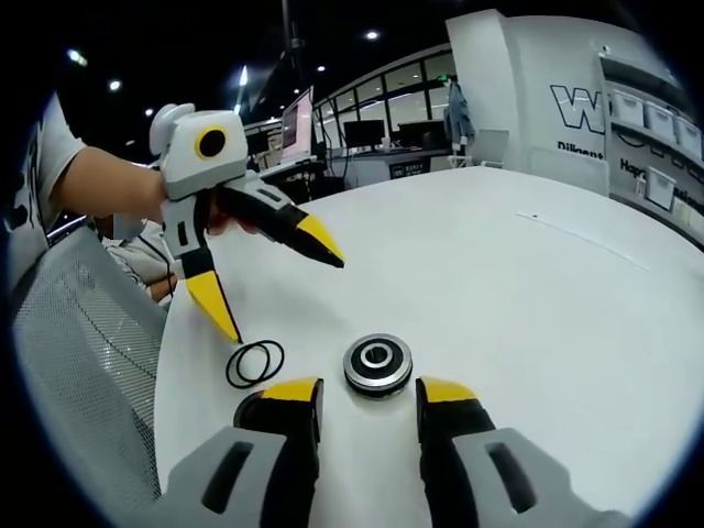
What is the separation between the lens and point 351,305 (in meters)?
0.21

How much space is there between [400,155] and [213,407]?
2129mm

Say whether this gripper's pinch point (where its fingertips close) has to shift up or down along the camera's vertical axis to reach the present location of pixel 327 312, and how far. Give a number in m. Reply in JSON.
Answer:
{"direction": "up", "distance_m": 0.024}

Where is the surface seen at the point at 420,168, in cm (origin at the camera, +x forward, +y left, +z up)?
(204.4, -56.2, 97.9)

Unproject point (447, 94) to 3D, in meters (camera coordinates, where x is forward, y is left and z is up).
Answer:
(2.420, -1.192, 2.482)

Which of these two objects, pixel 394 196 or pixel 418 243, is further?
pixel 394 196

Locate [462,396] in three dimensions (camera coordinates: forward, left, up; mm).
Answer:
(72, -37, -47)

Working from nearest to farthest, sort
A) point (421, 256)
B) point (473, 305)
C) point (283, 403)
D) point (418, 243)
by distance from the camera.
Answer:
point (283, 403)
point (473, 305)
point (421, 256)
point (418, 243)

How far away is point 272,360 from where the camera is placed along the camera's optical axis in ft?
0.53

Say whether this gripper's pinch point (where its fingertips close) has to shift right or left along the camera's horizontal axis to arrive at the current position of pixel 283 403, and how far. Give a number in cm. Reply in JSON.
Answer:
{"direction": "left", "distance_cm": 3.5}

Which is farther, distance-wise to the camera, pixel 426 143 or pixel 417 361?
pixel 426 143

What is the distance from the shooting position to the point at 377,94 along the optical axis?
3.19 m

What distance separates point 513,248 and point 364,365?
0.24m

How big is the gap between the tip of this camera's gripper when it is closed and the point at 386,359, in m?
0.01

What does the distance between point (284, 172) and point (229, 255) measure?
0.39m

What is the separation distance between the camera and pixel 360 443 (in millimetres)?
102

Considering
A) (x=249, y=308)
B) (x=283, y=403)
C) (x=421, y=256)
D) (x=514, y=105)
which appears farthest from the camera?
(x=514, y=105)

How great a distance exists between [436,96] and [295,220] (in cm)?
361.6

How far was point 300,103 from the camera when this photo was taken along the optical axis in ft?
2.01

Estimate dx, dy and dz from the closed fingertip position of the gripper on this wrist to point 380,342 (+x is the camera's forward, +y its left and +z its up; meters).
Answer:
(0.017, -0.007, 0.016)

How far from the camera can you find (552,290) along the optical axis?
172mm

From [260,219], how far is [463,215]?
1.079 feet

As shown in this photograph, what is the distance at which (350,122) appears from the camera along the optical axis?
215.6 centimetres

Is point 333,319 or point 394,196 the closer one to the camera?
point 333,319

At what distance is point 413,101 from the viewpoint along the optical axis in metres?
2.87

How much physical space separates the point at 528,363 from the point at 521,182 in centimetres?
73.1

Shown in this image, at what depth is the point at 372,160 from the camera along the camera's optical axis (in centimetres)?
196.5
